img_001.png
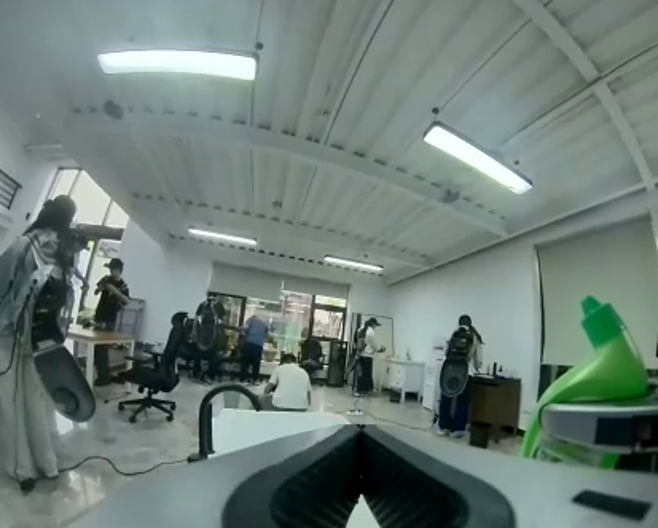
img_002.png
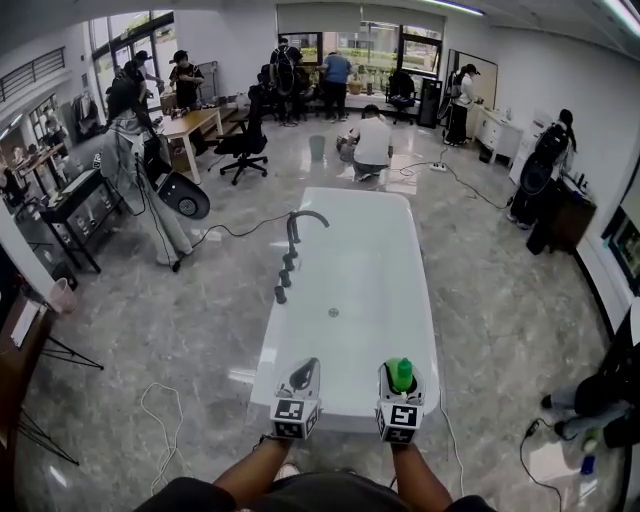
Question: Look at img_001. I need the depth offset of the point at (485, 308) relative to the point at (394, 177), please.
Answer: about 0.71m

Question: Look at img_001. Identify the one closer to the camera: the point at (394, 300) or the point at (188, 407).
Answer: the point at (188, 407)

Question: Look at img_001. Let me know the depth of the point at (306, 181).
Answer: about 3.04m

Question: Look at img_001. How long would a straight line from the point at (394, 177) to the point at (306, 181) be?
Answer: about 1.10m

